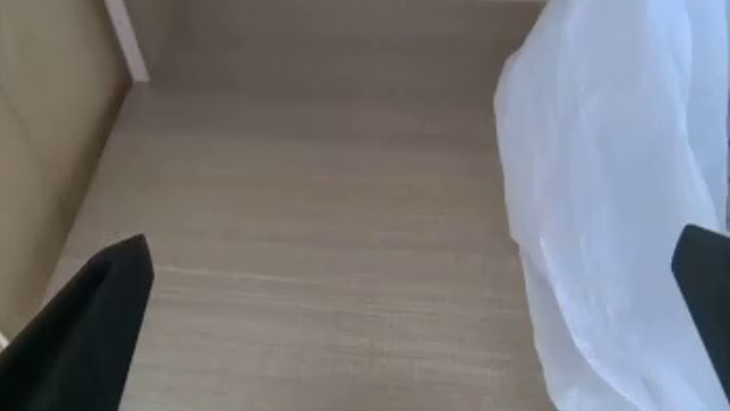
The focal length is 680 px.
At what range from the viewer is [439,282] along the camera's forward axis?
49.0cm

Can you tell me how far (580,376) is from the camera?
40.2 centimetres

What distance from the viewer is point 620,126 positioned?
0.379m

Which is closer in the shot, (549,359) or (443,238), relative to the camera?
(549,359)

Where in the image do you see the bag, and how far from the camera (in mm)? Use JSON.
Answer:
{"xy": [660, 188], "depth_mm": 359}

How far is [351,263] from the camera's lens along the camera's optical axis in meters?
0.498

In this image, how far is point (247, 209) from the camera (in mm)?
528

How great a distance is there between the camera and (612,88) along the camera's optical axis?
387mm

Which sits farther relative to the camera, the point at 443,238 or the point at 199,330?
the point at 443,238

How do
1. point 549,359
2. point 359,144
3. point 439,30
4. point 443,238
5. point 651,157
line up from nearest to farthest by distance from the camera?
1. point 651,157
2. point 549,359
3. point 443,238
4. point 359,144
5. point 439,30

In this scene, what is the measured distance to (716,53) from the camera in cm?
36.5

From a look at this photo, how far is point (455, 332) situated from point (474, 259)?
0.064 meters

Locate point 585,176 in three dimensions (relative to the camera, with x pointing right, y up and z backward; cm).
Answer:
(12.2, 1.5, -39.8)

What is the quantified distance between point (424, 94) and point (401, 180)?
0.339 ft

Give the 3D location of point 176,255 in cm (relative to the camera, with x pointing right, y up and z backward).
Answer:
(-13.8, -3.7, -49.8)

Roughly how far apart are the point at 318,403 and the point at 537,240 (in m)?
0.173

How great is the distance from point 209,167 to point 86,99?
4.63 inches

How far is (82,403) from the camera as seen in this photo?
97mm
